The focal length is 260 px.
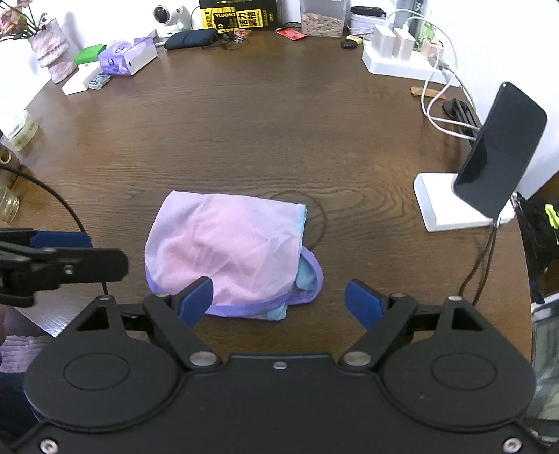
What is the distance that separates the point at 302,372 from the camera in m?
0.054

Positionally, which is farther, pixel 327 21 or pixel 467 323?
pixel 327 21

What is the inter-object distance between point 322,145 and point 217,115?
0.163 meters

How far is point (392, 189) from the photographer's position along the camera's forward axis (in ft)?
0.973

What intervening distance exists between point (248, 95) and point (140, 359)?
0.412 meters

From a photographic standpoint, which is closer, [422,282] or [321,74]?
[422,282]

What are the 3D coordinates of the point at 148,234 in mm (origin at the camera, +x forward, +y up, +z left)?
(286, -10, 153)

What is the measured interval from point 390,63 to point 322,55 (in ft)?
0.445

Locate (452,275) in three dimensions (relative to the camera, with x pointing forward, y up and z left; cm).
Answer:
(25.4, -5.7, -19.6)

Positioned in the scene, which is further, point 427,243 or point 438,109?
point 438,109

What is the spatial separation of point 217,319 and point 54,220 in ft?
1.013

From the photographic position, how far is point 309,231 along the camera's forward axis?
0.918 feet

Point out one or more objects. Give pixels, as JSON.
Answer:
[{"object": "garment", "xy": [227, 252]}]

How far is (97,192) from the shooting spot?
1.047 feet

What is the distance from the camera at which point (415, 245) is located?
26.9 centimetres

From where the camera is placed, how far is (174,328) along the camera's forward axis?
6.8cm

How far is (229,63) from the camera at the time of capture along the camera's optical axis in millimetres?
440

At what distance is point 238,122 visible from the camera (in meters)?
0.357
